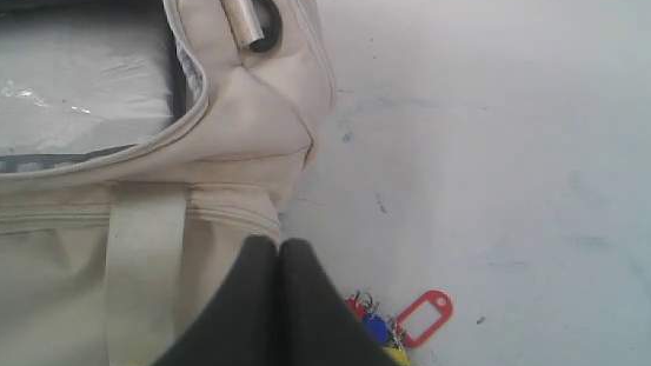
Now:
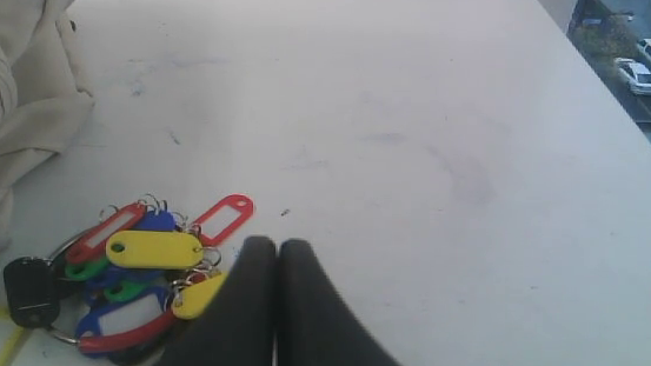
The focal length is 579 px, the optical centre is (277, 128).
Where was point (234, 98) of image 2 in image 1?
[440, 159]
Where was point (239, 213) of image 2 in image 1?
[439, 313]
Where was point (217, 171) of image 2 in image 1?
[420, 256]
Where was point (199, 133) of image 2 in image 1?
[404, 202]
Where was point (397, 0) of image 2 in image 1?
[632, 28]
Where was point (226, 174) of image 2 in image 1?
[428, 261]
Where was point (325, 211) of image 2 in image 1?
[521, 328]
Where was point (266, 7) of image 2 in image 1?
[480, 24]
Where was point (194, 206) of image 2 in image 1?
[399, 297]
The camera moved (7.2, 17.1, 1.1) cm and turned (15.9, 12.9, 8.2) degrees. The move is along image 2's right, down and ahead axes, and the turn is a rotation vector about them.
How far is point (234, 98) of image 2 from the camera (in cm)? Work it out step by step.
In image 1: (440, 159)
Lens distortion: small
Corrected for the turn = (440, 159) rotated by (-15.9, -12.9, -8.2) degrees = (324, 307)
Shift in y = 307 - 98 = 209 px
Pixels from centre = 307 - 128 = 179 px
Depth = (focal length * move down - pixels from centre * move ahead) / shift = (579 * 17.1 - 179 * 1.1) / 209 = (9900.9 - 196.9) / 209 = 9704 / 209 = 46.4 cm
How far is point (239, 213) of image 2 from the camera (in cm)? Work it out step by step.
In image 1: (439, 313)
Lens distortion: small
Corrected for the turn = (439, 313) rotated by (-15.9, -12.9, -8.2) degrees = (355, 480)
Shift in y = 480 - 213 = 267 px
Pixels from centre = 480 - 128 = 352 px
Depth = (focal length * move down - pixels from centre * move ahead) / shift = (579 * 17.1 - 352 * 1.1) / 267 = (9900.9 - 387.2) / 267 = 9513.7 / 267 = 35.6 cm
